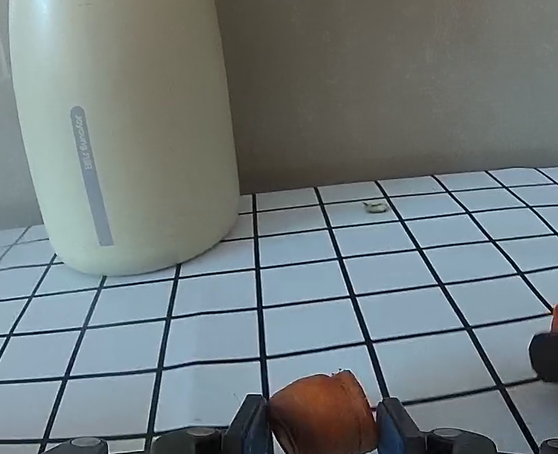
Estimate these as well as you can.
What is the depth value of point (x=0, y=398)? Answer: Roughly 8.5 inches.
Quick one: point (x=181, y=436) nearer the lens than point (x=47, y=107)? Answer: Yes.
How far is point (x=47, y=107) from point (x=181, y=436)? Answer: Roughly 8.9 inches.
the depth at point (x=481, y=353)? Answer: Roughly 8.3 inches.
